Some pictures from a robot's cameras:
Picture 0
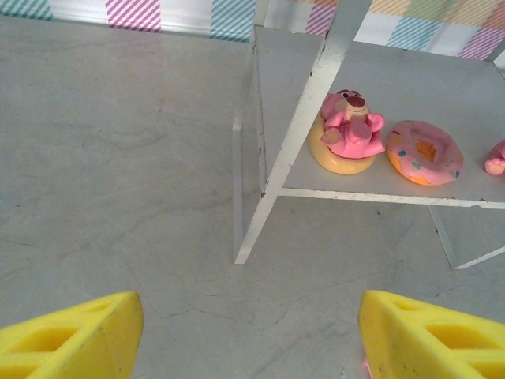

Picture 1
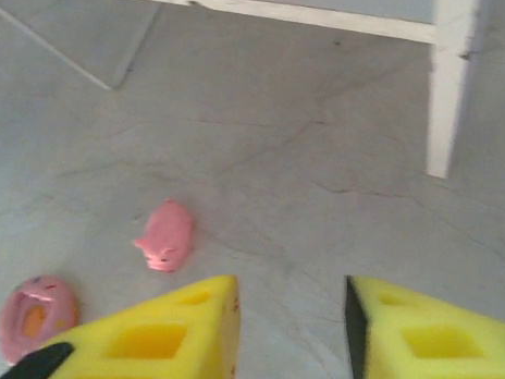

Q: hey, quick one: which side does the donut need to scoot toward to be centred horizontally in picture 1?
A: right
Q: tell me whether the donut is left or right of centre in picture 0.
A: right
